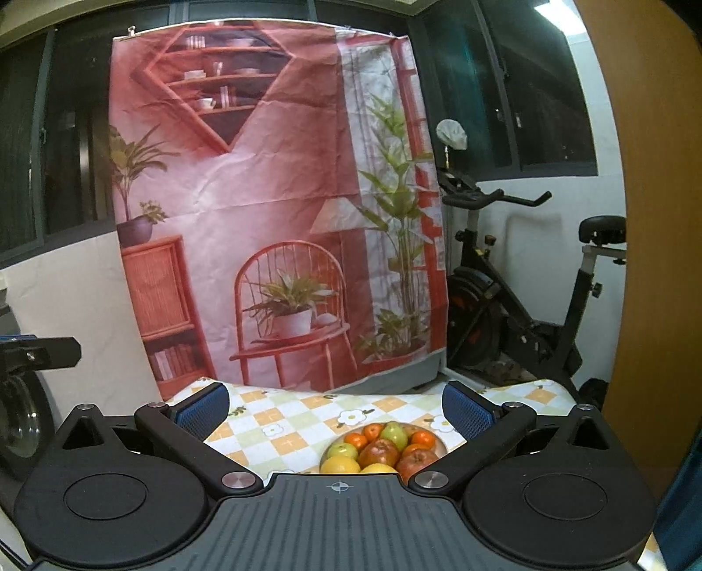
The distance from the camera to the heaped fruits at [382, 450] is 0.414 m.
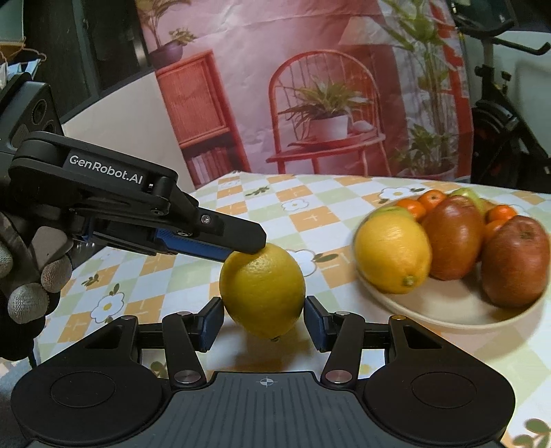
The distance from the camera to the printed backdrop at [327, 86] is 0.739 m.
